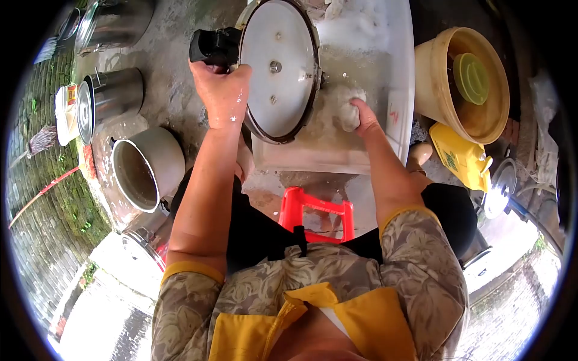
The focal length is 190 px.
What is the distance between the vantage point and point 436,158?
1.965 feet

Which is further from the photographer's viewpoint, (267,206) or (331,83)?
(267,206)

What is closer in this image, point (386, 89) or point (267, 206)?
point (386, 89)

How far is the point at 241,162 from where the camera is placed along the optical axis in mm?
593

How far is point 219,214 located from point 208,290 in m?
0.11

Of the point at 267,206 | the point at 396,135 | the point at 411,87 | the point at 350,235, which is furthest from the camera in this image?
the point at 267,206

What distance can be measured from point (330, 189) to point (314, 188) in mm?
67

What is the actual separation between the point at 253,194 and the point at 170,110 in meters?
0.54

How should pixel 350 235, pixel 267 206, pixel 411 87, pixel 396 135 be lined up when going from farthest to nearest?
pixel 267 206, pixel 350 235, pixel 396 135, pixel 411 87

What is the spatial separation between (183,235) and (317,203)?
531 millimetres

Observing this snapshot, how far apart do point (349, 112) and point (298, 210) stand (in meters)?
0.37

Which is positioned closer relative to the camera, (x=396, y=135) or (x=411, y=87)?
(x=411, y=87)

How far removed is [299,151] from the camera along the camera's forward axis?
578 mm

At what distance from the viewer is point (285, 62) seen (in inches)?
15.07

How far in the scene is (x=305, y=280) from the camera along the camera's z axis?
0.23 metres

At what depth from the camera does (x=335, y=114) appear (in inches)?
18.56

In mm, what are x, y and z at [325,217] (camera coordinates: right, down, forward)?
(169, 138, 866)

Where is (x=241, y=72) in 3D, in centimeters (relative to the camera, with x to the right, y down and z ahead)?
(-6.3, -14.9, 19.8)

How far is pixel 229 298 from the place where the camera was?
0.657ft

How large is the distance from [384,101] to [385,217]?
0.46 m

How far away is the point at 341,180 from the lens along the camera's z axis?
70.3cm

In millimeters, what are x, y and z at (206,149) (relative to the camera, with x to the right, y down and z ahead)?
(-112, -52, 226)

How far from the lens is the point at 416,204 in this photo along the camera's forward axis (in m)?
0.27
